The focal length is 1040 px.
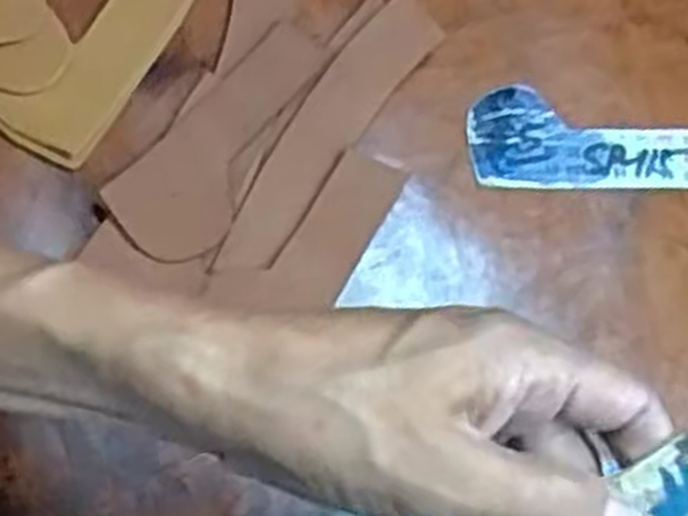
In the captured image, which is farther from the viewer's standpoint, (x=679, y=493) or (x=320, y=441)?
(x=679, y=493)

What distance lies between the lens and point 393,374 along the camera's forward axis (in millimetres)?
271

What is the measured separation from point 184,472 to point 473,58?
255 mm

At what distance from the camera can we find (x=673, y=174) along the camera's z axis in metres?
0.539

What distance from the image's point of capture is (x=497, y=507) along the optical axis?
0.269 meters

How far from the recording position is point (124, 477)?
1.523ft

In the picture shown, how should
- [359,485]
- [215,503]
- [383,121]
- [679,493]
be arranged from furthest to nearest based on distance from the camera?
[383,121] → [215,503] → [679,493] → [359,485]

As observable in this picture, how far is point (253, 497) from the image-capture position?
472 millimetres

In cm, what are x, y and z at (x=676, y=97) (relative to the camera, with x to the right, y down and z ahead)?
(16.6, -8.0, 55.5)

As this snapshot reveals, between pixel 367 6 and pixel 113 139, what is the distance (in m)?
0.144

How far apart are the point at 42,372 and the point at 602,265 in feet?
1.042

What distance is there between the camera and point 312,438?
0.265 meters

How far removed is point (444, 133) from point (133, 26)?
16.4 centimetres

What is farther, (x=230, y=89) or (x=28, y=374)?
(x=230, y=89)

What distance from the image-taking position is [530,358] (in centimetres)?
28.2

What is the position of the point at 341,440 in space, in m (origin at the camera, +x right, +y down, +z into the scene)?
(-0.001, 0.046, 0.265)

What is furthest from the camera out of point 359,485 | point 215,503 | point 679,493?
point 215,503

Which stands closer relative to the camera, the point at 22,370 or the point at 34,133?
the point at 22,370

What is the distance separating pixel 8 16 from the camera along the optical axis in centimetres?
50.0

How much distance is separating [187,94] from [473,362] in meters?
0.282

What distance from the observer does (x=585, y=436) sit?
306 mm

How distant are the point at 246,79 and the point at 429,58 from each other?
9.4 cm

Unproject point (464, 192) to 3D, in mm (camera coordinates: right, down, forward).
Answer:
(58, -32, 527)
